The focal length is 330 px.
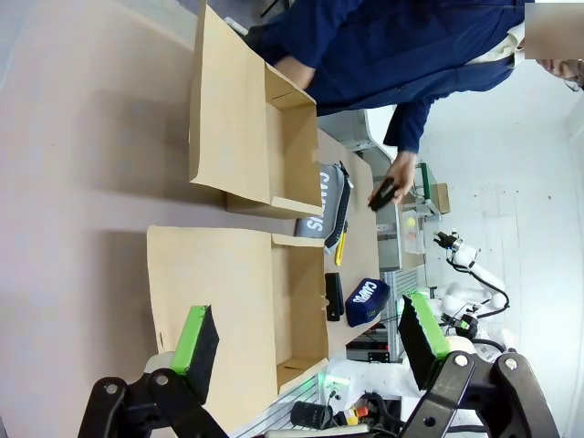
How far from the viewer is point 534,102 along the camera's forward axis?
2458 mm

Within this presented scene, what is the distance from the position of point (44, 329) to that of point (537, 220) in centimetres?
364.8

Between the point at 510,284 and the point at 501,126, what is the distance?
166.3cm

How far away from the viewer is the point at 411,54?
2.104 feet

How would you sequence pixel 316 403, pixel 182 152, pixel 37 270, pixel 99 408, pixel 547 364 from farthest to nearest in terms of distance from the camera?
pixel 547 364 > pixel 316 403 > pixel 182 152 > pixel 37 270 > pixel 99 408

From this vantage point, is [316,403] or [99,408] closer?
[99,408]

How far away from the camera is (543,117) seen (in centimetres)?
258.7

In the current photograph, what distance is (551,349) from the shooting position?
239.1 centimetres

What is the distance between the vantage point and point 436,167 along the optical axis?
332.0 centimetres

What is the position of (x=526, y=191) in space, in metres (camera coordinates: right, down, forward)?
(2.394, -0.333, 2.767)

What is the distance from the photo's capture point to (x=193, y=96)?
327 mm

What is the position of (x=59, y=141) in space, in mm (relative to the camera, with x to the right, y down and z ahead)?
(-250, -88, 288)

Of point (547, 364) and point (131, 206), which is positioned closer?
point (131, 206)

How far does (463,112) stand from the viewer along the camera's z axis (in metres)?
2.90

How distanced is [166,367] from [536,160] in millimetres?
3747

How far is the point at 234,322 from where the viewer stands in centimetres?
38.6

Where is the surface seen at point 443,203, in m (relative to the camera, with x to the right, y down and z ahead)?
(1.328, -0.182, 2.684)

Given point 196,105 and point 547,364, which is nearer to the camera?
point 196,105

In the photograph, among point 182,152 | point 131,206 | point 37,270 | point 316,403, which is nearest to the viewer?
point 37,270

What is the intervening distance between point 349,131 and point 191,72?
3.980 feet

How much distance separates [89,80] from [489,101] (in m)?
3.30

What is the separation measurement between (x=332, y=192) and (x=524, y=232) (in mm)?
3012

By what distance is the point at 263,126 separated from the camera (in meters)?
0.48
